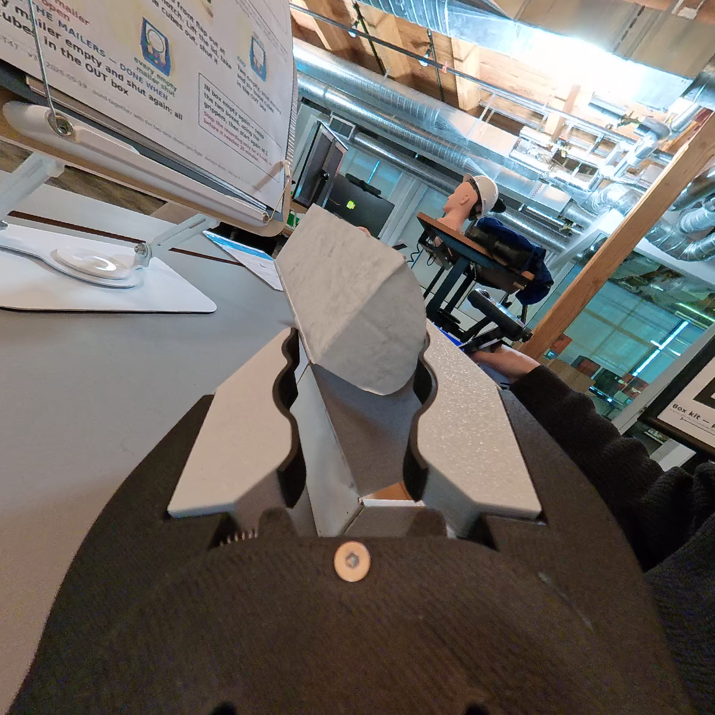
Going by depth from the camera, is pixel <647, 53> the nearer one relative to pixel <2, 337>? No
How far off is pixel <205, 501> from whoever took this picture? 63 millimetres
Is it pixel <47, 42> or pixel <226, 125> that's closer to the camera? Pixel <47, 42>
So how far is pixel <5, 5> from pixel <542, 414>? 643 millimetres
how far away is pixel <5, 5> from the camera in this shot 156 millimetres
